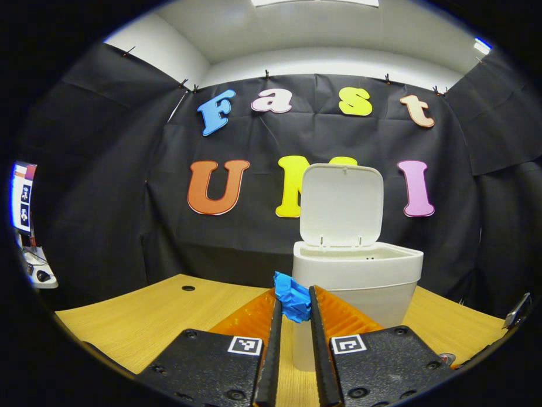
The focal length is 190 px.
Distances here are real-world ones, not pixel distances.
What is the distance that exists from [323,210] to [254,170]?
0.498 m

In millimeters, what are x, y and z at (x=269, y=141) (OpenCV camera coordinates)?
(-15, -331, 832)

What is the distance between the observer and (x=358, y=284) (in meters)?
0.182

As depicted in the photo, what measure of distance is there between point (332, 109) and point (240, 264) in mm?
945

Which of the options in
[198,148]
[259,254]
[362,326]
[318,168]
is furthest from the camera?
[198,148]

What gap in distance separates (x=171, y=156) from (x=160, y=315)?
82.2 centimetres

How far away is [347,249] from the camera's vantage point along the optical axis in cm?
36.6

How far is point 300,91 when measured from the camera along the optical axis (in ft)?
2.840

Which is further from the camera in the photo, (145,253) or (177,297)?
(145,253)

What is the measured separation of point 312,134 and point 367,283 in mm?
795

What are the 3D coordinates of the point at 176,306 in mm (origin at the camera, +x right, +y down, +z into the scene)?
(-309, 351, 441)

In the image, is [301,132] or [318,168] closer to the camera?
[318,168]

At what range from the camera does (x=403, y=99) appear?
0.740 m

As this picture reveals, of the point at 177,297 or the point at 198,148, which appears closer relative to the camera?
the point at 177,297

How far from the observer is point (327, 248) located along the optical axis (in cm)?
37.9

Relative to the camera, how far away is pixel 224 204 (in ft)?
2.613

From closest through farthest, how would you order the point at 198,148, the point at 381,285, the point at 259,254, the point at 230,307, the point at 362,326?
the point at 362,326 < the point at 381,285 < the point at 230,307 < the point at 259,254 < the point at 198,148

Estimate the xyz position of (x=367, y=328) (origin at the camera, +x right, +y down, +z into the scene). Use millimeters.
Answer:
(48, 76, 68)

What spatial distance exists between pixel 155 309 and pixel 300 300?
0.533 m

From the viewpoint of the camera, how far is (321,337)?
6.8 cm

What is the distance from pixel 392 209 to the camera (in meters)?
0.696

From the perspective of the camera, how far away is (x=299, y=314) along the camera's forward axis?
11.2cm

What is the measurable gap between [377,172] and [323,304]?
35.7cm
